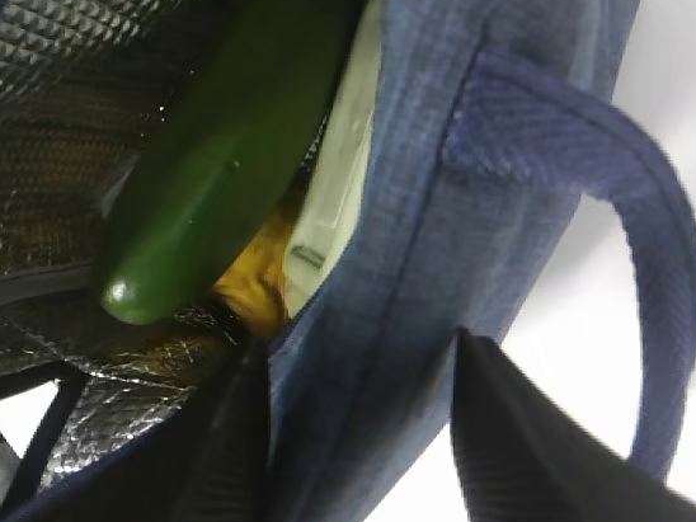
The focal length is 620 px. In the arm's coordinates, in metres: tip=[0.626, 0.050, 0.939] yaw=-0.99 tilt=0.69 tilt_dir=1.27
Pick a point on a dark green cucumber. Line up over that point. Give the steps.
Dark green cucumber: pixel (216, 170)
Where the gripper would land: (361, 383)
Gap right in the picture ≈ -0.063 m
Gap up in the picture ≈ 0.055 m
Picture right, in the arm's axes = (cos(yaw), sin(yaw)) = (cos(-0.99), sin(-0.99)) = (0.549, -0.836)
Picture up, in the arm's axes = (-sin(yaw), cos(yaw)) = (0.836, 0.549)
Move = gap right × picture right + gap up × picture up = -0.063 × (0.549, -0.836) + 0.055 × (0.836, 0.549) = (0.011, 0.083) m
Target = tip + move = (0.626, 0.050) + (0.011, 0.083) = (0.637, 0.133) m
Distance to move = √(0.011² + 0.083²) = 0.084 m
Lined up already (within 0.02 m)? 0.084 ≥ 0.02, so no
